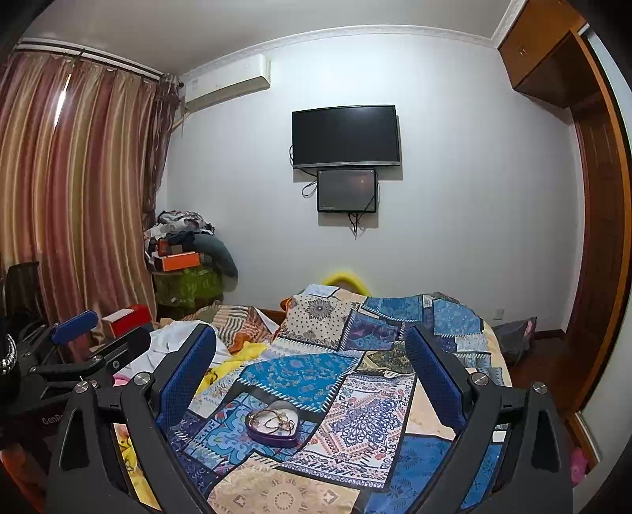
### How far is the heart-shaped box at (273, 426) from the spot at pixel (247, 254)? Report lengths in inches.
Looks like 64.6 inches.

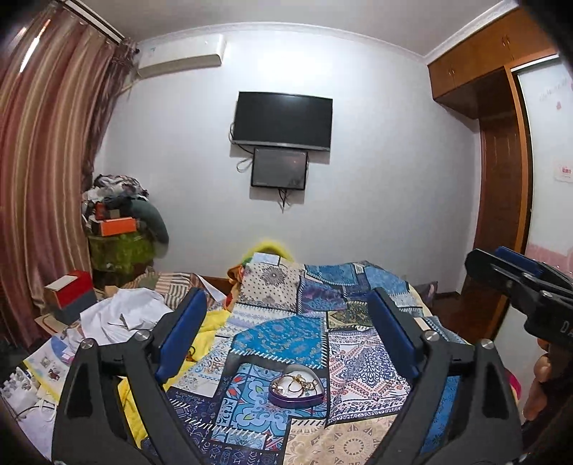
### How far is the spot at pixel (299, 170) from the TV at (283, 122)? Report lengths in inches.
Looks like 15.4 inches.

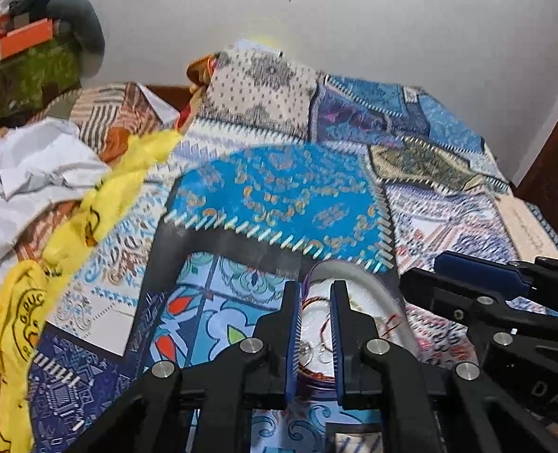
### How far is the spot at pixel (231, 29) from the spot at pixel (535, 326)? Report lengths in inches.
Looks like 58.7 inches.

